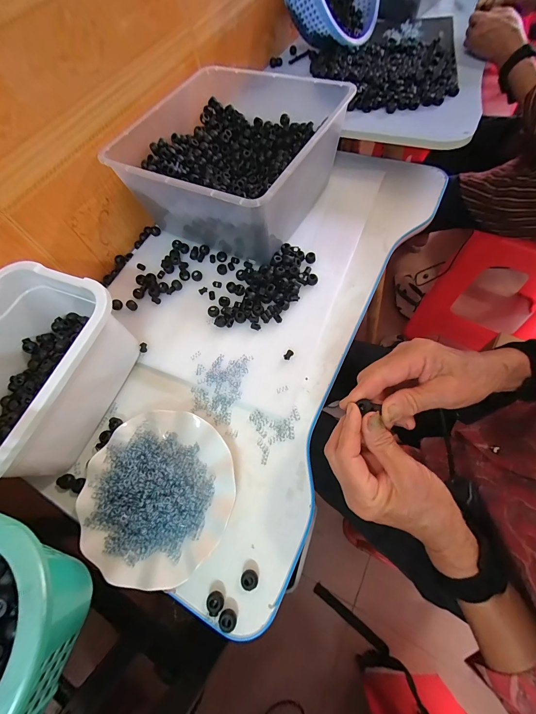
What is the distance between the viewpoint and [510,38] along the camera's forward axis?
567 millimetres

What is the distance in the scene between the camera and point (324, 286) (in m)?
0.464

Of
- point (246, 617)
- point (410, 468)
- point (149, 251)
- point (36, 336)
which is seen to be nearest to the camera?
point (410, 468)

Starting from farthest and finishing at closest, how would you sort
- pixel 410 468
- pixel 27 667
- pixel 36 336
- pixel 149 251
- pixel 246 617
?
pixel 149 251, pixel 36 336, pixel 246 617, pixel 410 468, pixel 27 667

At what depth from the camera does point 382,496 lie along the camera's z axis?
0.795ft

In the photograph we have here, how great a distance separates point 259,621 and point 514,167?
0.967m

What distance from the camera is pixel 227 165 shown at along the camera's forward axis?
560 mm

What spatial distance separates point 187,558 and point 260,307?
32.9 cm

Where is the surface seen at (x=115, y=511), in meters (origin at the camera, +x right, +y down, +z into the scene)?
(-0.172, 0.174, 0.332)

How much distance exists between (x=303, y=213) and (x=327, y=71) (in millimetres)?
409

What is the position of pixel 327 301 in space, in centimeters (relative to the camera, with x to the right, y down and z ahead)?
(9.3, -8.6, 45.6)

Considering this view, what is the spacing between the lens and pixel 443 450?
0.428 m

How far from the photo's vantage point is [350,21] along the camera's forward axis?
71.8 cm

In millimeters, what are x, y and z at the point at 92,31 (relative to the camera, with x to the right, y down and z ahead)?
(-234, -435, 393)

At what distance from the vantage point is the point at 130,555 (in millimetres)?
322

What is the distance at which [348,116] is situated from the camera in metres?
0.574

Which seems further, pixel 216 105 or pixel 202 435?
pixel 216 105

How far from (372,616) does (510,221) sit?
3.426 feet

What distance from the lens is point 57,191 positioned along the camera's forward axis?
0.423 m

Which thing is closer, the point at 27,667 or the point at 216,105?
the point at 27,667

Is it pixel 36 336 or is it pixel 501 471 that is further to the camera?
pixel 36 336

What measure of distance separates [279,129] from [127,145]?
26.4cm

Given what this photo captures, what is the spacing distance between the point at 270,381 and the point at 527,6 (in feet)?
3.066
